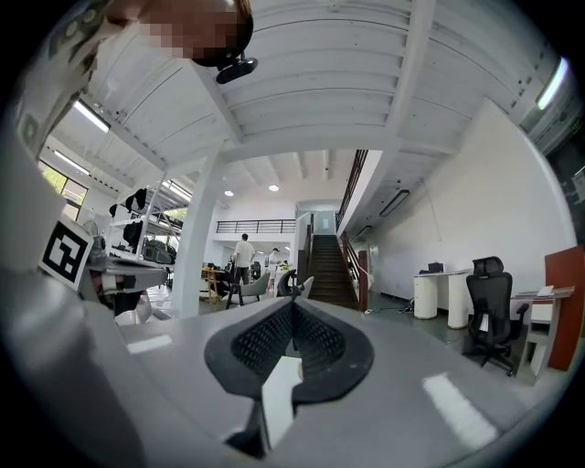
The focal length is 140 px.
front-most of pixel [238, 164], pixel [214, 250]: pixel [238, 164]
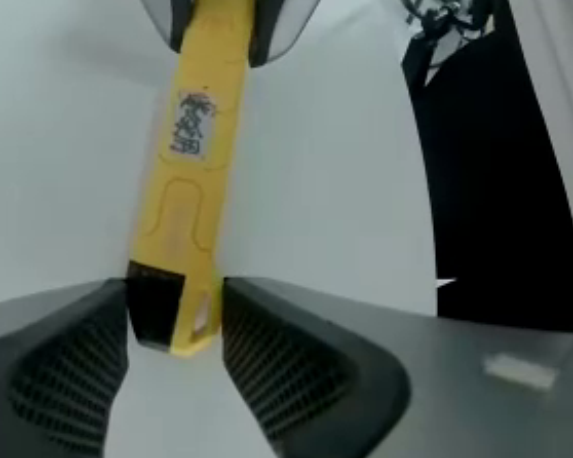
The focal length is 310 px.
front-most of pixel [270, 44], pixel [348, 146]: pixel [270, 44]
